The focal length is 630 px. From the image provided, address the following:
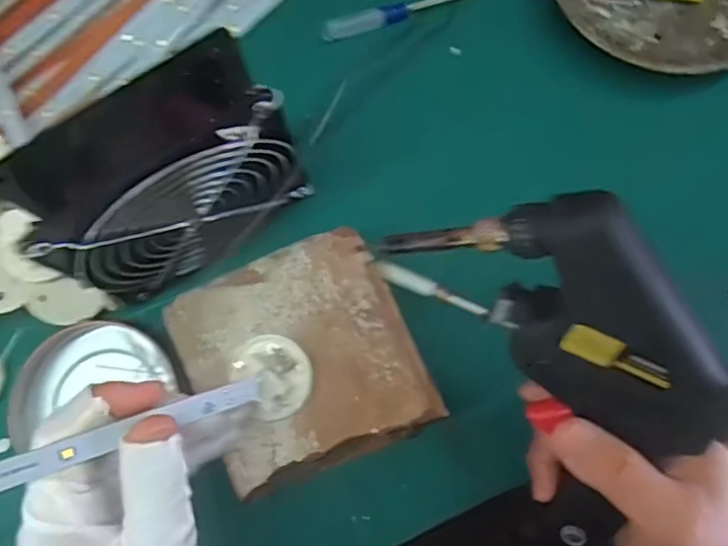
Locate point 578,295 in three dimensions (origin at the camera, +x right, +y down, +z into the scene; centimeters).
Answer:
(7.7, 0.8, 22.5)

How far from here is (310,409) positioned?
299mm

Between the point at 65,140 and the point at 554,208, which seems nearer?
the point at 554,208

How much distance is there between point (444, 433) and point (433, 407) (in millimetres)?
47

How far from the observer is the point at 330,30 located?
378 mm

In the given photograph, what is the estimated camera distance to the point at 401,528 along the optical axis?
0.338 meters

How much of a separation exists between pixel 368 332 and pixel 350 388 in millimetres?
28

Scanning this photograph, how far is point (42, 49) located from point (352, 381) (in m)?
0.270

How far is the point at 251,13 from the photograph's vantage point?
1.258ft

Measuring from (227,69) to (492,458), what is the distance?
0.767 ft

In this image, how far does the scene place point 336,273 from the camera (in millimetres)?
309

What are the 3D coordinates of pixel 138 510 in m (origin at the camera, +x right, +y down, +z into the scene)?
(-0.081, 0.086, 0.230)

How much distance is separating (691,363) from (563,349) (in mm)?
44

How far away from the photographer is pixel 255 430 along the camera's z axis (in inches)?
11.65

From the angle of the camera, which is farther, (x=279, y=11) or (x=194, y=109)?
(x=279, y=11)

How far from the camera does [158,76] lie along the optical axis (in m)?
0.258

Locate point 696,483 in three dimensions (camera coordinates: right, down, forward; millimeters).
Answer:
(133, 84, 254)

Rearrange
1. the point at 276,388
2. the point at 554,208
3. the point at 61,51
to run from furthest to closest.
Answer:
the point at 61,51 > the point at 276,388 > the point at 554,208

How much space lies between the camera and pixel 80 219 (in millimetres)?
257

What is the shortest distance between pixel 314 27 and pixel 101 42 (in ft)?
0.419

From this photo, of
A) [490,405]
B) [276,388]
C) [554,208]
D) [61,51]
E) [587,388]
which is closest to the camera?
[554,208]

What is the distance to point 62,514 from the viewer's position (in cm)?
22.3

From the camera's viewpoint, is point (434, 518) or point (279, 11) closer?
point (434, 518)
